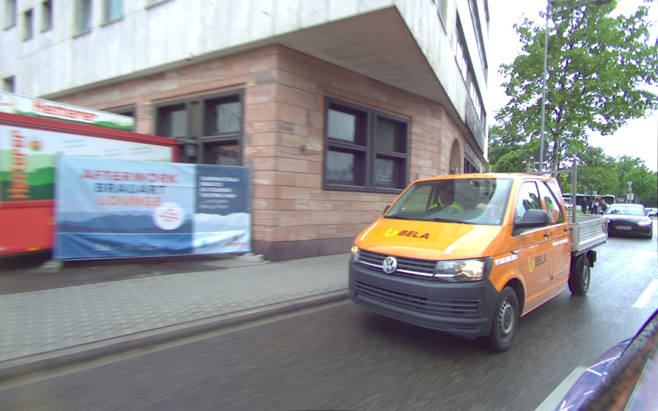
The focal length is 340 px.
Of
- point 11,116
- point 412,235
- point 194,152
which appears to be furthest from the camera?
point 194,152

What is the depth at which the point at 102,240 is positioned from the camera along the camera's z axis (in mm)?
6237

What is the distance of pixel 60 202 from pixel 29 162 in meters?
0.77

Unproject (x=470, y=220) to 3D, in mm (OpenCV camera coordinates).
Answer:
(1619, 201, 3773)

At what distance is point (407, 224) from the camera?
419 cm

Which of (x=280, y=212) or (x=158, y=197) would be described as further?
(x=280, y=212)

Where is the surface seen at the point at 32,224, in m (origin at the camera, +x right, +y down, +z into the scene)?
(-4.91, 0.37, 5.72)

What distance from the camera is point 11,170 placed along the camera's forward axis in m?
5.45

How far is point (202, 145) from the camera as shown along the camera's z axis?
27.5ft

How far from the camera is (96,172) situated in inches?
246

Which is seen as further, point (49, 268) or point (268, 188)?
point (268, 188)

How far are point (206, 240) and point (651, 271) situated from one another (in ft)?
32.4

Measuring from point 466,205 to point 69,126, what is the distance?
23.0ft

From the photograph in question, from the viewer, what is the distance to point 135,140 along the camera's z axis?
7332mm

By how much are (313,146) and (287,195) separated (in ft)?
4.28

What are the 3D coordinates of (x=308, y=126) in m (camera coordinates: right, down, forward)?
(-0.37, -1.66, 7.81)

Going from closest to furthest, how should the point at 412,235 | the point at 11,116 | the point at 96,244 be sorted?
the point at 412,235
the point at 11,116
the point at 96,244

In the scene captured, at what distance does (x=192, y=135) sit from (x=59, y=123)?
103 inches

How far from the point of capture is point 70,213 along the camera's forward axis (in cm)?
604

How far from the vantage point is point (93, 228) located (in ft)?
20.4

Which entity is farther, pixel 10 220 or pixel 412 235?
pixel 10 220

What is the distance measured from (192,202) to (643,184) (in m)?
70.4

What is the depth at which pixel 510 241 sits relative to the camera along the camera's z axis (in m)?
3.56
